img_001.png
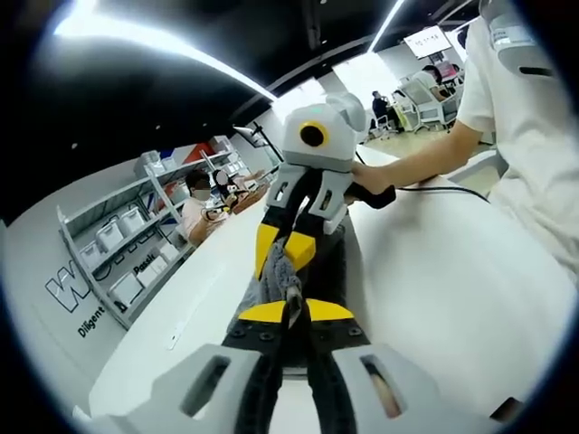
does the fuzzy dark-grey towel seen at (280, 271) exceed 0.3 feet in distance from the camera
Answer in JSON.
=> {"estimate": true}
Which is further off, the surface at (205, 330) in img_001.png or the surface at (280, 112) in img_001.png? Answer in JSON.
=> {"estimate": "surface at (280, 112) in img_001.png"}
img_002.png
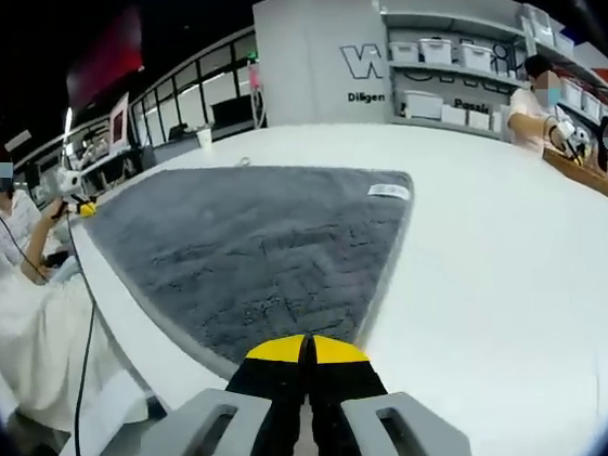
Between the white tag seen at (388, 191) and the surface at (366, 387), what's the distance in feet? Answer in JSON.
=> {"estimate_ft": 0.8}
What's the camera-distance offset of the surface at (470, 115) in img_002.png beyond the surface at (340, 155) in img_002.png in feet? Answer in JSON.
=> {"estimate_ft": 3.7}
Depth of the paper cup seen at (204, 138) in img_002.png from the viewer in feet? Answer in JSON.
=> {"estimate_ft": 3.2}
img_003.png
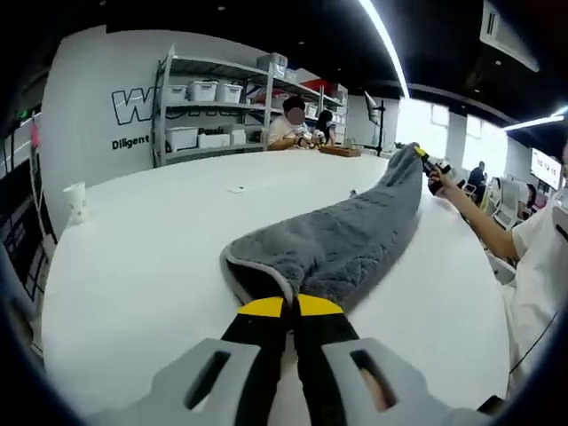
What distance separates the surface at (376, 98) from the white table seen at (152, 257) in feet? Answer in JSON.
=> {"estimate_ft": 21.7}
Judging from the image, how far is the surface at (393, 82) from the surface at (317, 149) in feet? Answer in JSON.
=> {"estimate_ft": 15.2}
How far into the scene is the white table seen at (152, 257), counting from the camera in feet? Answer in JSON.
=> {"estimate_ft": 0.6}
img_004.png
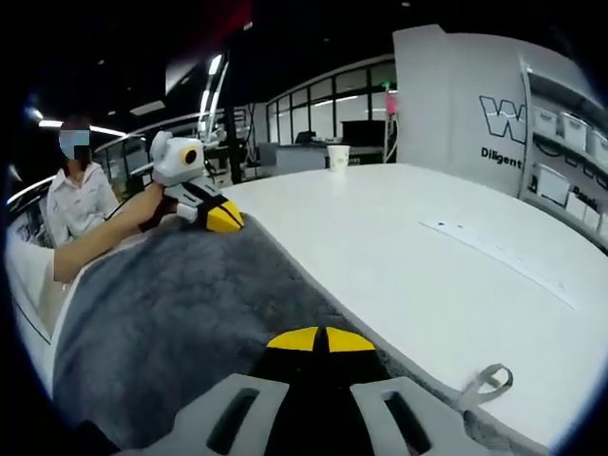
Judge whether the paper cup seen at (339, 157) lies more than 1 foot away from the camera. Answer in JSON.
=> {"estimate": true}
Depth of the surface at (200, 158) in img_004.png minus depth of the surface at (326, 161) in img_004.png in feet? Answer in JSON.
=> {"estimate_ft": -5.8}
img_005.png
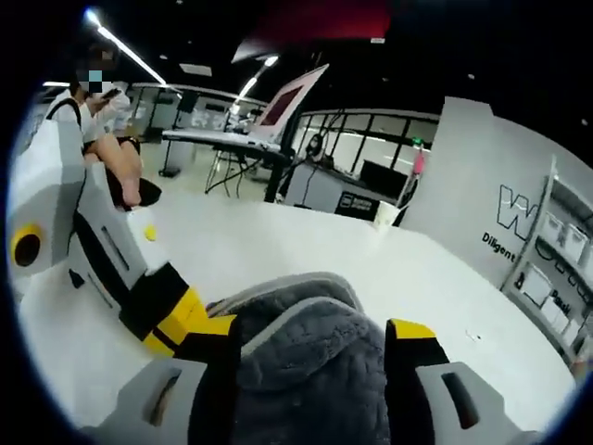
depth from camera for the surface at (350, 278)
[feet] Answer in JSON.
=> {"estimate_ft": 0.9}
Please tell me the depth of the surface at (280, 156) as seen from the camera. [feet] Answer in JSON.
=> {"estimate_ft": 1.5}
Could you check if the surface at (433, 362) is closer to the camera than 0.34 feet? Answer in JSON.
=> {"estimate": true}
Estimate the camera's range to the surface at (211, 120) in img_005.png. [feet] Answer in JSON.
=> {"estimate_ft": 15.5}
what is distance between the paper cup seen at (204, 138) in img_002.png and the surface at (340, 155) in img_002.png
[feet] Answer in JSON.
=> {"estimate_ft": 2.6}
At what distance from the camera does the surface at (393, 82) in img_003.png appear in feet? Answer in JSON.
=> {"estimate_ft": 12.2}
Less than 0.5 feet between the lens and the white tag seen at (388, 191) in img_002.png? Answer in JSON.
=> {"estimate": false}
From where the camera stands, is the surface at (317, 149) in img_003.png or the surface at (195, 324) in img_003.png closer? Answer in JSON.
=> {"estimate": "surface at (195, 324) in img_003.png"}
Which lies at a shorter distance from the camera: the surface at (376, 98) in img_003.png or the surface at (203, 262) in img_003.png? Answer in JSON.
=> {"estimate": "surface at (203, 262) in img_003.png"}
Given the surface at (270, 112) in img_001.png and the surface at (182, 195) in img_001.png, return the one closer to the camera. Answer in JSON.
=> {"estimate": "surface at (182, 195) in img_001.png"}
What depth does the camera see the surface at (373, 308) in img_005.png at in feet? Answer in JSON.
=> {"estimate_ft": 0.7}
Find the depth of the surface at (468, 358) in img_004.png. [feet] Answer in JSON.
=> {"estimate_ft": 0.3}
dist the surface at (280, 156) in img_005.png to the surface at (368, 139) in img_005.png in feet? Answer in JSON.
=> {"estimate_ft": 14.0}
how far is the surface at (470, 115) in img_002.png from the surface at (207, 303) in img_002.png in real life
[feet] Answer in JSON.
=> {"estimate_ft": 8.3}
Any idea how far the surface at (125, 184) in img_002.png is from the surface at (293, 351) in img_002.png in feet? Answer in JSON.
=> {"estimate_ft": 2.9}
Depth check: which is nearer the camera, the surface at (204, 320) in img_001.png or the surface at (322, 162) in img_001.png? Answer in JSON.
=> {"estimate": "surface at (322, 162) in img_001.png"}
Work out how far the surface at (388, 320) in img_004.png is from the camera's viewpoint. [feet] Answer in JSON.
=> {"estimate_ft": 0.4}
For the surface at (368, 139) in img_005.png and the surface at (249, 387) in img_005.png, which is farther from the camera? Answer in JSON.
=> {"estimate": "surface at (368, 139) in img_005.png"}
